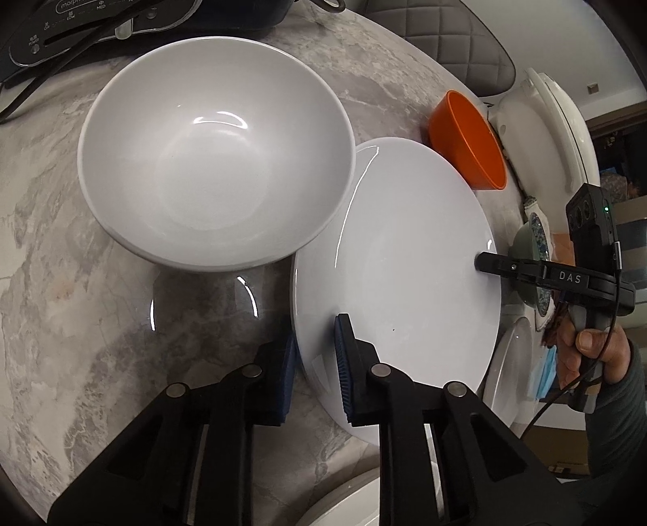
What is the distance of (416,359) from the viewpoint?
160 millimetres

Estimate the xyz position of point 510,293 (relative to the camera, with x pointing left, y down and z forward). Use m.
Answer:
(-0.273, 0.047, 0.269)

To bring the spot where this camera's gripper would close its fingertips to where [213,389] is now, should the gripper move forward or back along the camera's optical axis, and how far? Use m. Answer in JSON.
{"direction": "back", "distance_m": 0.062}

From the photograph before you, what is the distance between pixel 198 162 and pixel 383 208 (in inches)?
4.37

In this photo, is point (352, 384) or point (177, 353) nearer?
point (352, 384)

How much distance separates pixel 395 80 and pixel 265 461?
0.362 m

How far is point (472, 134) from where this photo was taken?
9.11 inches

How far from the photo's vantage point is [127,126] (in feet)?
0.244

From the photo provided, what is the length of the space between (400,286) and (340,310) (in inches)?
2.08

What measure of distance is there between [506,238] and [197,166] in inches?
14.45

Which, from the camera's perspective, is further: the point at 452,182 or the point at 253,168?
the point at 452,182

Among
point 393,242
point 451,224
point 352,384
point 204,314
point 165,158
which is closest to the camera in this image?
point 352,384

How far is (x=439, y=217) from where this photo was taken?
186mm

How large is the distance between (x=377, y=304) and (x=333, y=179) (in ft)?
0.261

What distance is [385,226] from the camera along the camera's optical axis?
15.3 centimetres

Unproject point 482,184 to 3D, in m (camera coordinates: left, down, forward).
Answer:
(-0.163, -0.074, 0.197)

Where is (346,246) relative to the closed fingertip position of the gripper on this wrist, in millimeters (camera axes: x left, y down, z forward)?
(-17, -42, 4)

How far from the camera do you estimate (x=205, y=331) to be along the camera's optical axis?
11.7cm

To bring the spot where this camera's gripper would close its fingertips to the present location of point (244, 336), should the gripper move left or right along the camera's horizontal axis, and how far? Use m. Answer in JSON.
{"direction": "left", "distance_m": 0.038}

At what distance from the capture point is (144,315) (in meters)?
0.105

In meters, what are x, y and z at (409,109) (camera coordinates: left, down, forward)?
(-0.097, -0.156, 0.212)

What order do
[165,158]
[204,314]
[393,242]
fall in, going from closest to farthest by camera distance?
[165,158], [204,314], [393,242]

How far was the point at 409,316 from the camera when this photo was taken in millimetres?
161

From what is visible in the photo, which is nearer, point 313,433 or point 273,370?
point 273,370

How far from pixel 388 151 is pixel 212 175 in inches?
4.53

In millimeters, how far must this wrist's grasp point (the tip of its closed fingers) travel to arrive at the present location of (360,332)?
28

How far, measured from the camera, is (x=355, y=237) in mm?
139
